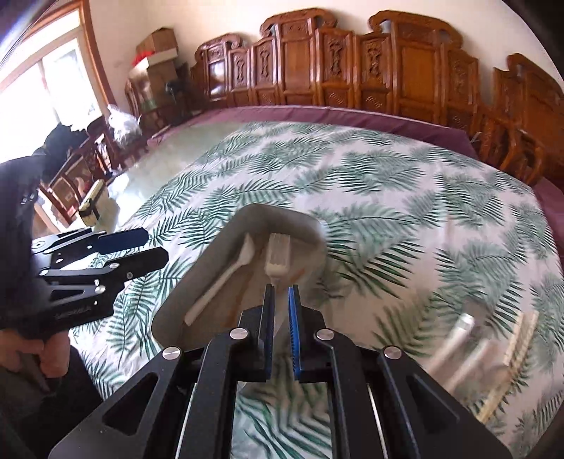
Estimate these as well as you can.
Quick one: depth of point (450, 288)? [centimeters] A rough figure will do.
21
Report the depth value at point (439, 138). [centimeters] A rough figure will do.
68
does the camera sit more than 18 cm from point (439, 185)
yep
Say the depth of point (419, 278). [centimeters] A rough figure will do.
23
Calculate the distance from point (180, 120) to point (439, 185). [centimeters] A rough figure will do.
183
Out of point (190, 192) and point (180, 120), which is closer in?
point (190, 192)
What's the depth of point (186, 197) in this frame? [centimeters] A rough figure will do.
43
